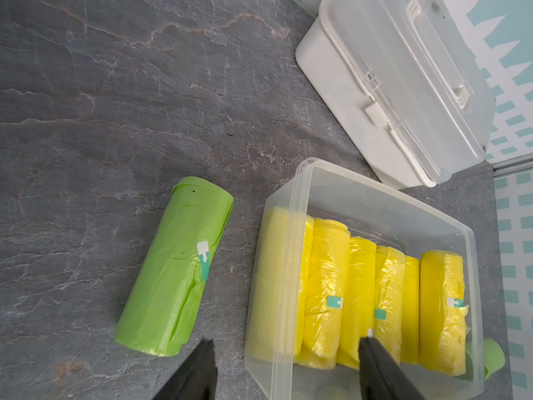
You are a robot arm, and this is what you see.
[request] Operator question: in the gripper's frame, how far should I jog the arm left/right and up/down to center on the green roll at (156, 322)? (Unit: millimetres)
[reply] 88 left, 51 down
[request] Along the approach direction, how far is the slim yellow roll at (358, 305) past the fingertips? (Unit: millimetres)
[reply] 138
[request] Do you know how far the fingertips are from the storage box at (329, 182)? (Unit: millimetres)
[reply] 171
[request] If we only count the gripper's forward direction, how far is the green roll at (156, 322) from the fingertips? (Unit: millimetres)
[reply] 59
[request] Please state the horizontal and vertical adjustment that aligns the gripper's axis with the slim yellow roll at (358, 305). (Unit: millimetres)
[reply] 81 right, 116 down
